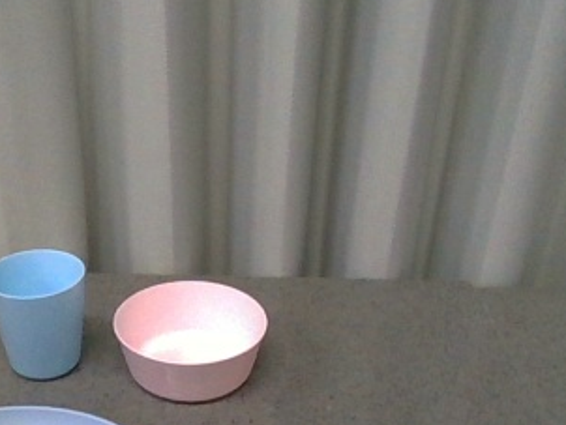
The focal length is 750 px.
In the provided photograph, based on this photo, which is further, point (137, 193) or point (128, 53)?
point (137, 193)

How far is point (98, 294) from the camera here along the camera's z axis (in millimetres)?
690

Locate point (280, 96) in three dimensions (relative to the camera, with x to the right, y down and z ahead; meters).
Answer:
(-0.005, -0.101, 0.681)

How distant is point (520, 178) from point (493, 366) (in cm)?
18.8

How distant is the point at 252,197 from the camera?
0.728m

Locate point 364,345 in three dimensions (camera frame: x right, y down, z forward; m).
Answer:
(0.068, 0.113, 0.638)

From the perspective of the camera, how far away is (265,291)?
719 mm

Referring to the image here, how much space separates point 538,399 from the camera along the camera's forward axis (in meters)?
0.578

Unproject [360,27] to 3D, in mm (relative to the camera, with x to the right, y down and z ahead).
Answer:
(64, -158, 685)

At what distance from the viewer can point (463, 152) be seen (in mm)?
740

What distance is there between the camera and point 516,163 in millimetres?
714

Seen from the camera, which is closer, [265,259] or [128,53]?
[128,53]

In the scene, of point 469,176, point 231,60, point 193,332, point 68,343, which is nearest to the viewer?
point 68,343

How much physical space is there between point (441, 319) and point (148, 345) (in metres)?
0.264

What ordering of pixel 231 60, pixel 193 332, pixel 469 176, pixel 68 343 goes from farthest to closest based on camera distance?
pixel 469 176 > pixel 231 60 > pixel 193 332 > pixel 68 343

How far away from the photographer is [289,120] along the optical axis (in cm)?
68.6

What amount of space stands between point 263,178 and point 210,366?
237mm

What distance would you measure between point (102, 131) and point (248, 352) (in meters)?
0.274

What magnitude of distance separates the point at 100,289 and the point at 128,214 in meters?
0.077

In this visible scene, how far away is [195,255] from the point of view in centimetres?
74.3

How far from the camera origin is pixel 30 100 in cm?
64.9

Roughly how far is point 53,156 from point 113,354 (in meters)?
0.200
